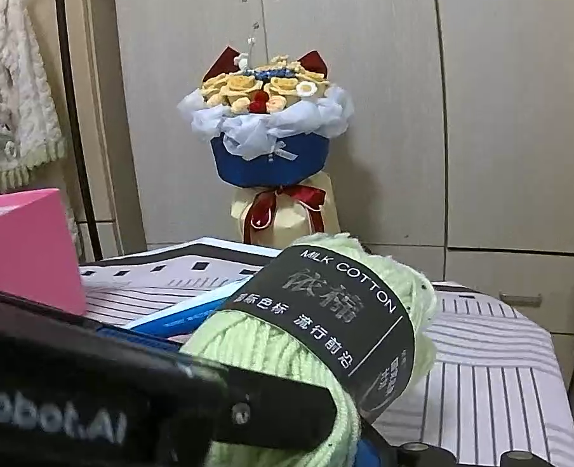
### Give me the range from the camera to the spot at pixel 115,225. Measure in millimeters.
1295 millimeters

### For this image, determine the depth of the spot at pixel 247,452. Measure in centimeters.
11.4 centimeters

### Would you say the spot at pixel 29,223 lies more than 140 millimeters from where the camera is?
yes

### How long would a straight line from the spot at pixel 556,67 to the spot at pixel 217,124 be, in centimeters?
67.1 centimeters

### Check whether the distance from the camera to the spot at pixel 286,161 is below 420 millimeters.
no

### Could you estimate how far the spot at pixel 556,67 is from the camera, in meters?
0.800 meters

